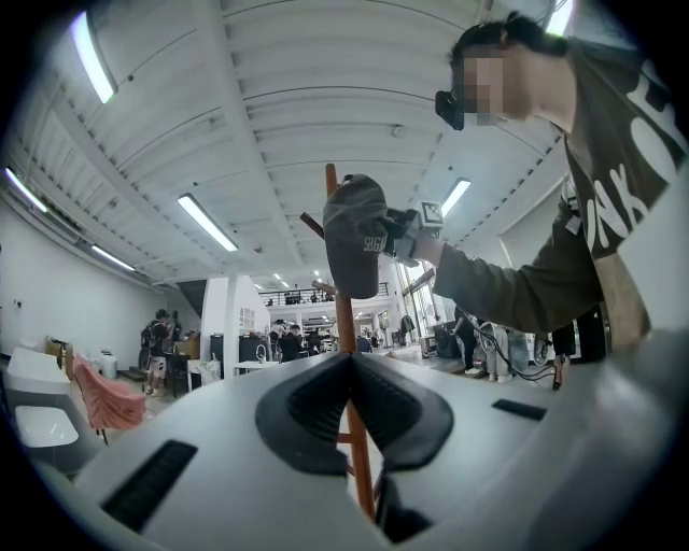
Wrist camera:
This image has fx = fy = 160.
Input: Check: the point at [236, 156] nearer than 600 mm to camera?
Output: No.
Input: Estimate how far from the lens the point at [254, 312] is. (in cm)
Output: 495.5 cm.
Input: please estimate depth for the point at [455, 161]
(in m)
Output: 1.538 m.
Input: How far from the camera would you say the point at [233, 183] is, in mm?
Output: 1554 mm.
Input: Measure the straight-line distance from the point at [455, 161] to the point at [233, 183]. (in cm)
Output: 271.5 cm.
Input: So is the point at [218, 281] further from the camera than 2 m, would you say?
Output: Yes.
